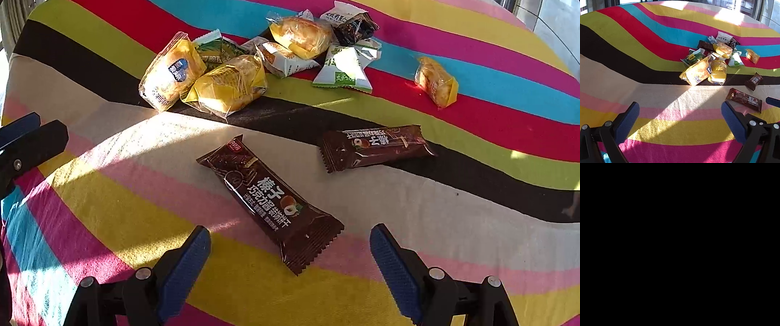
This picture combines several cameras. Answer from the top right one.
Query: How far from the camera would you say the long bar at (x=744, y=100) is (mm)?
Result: ~177 millimeters
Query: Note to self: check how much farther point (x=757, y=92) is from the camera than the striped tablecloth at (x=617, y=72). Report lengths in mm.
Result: ~42 millimeters
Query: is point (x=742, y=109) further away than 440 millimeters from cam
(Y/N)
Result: N
